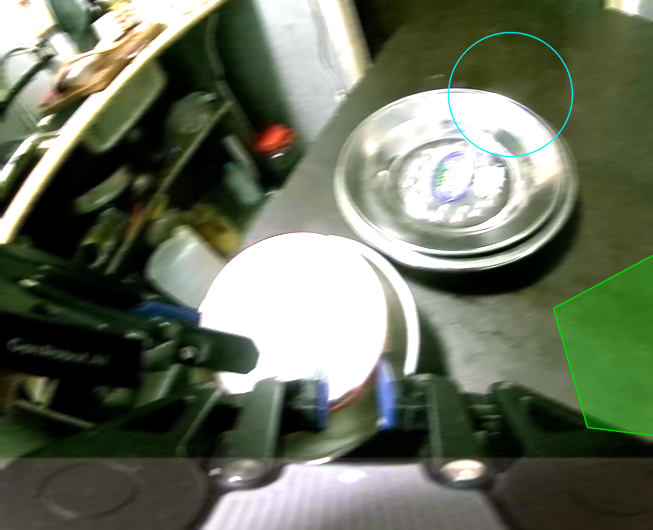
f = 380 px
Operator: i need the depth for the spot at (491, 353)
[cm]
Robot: about 20.4 cm
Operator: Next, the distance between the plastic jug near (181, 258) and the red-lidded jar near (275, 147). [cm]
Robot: about 50.5 cm
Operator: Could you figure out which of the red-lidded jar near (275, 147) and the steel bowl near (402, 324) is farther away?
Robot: the red-lidded jar
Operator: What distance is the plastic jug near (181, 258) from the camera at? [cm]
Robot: about 107.2 cm
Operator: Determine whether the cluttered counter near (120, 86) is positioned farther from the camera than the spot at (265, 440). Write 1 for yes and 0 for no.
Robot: 1
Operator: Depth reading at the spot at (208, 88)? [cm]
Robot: about 114.3 cm
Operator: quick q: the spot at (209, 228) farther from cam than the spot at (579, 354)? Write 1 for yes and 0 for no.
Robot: 1
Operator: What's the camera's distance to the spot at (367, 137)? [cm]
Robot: about 28.0 cm
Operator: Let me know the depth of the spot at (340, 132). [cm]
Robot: about 34.1 cm
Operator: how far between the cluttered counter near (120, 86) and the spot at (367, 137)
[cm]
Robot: about 70.3 cm
